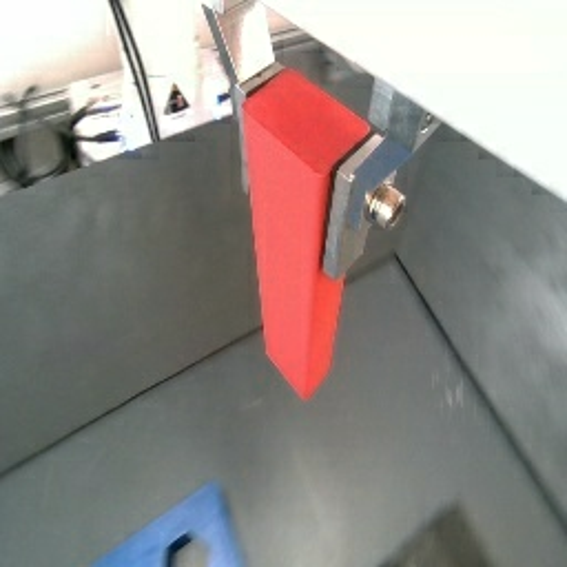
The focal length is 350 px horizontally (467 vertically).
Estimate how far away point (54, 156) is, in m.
0.731
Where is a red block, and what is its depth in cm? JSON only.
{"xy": [295, 133], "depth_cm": 12.2}
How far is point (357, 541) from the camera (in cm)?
37.7
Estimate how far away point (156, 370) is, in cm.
42.8
